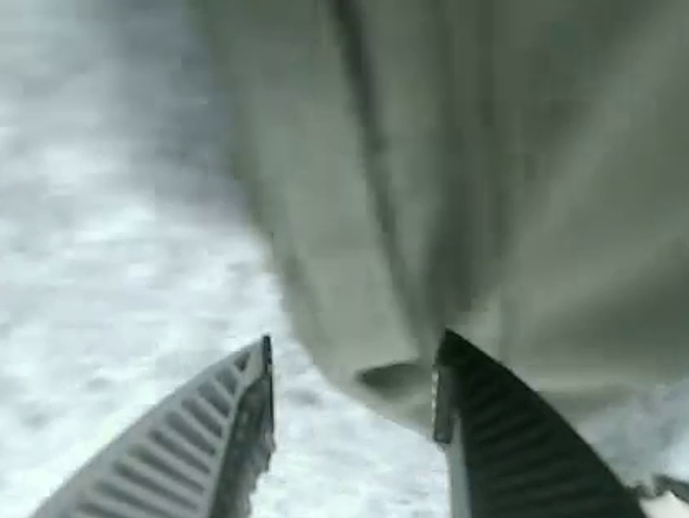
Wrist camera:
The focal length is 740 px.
I need to know: is the point at 83,58 nearer the camera than the point at 152,248 is?
A. No B. Yes
B.
Compute the depth of the point at 295,319 in camera coordinates.
A. 150 mm B. 34 mm C. 56 mm D. 92 mm
A.
What is the distance between the point at 642,329 and the point at 83,58, measured point to point?
A. 130 mm B. 68 mm C. 36 mm
A.
